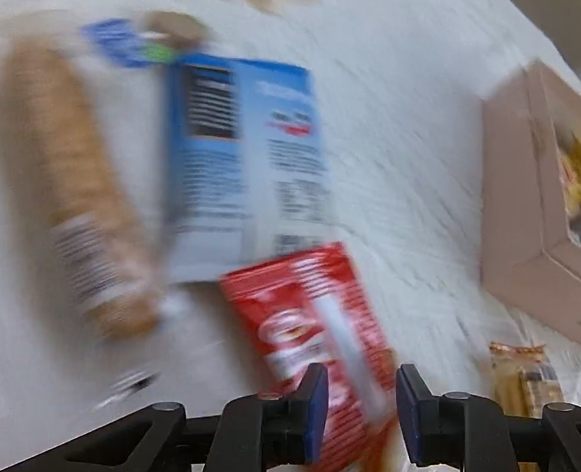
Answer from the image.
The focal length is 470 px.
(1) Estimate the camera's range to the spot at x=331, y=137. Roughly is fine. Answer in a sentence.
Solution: The distance between the lens and the spot at x=331, y=137 is 0.28 m.
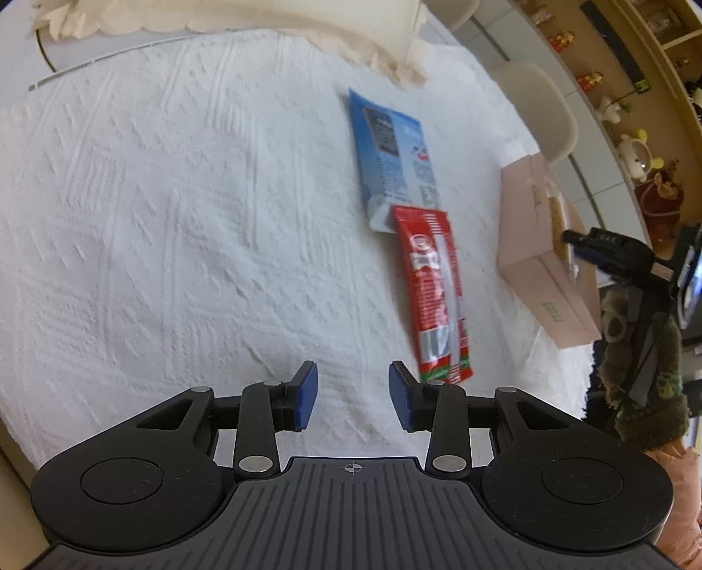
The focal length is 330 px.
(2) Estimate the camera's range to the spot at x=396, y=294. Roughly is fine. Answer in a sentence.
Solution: The distance between the lens and the spot at x=396, y=294 is 0.23 m.
